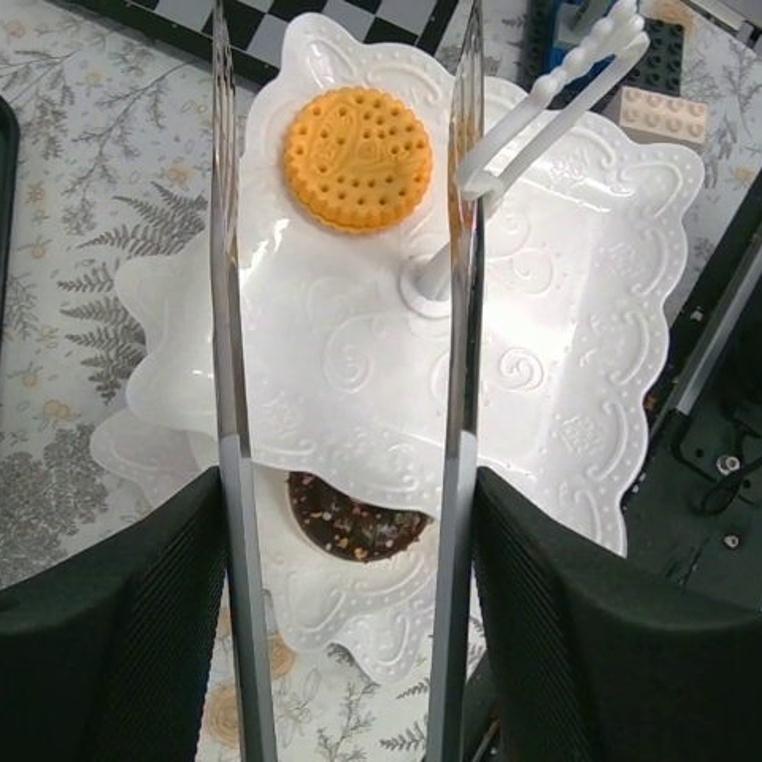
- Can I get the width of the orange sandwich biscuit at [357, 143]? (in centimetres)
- ~4.8 cm
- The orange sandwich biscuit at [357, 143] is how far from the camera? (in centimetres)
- ~21.7 cm
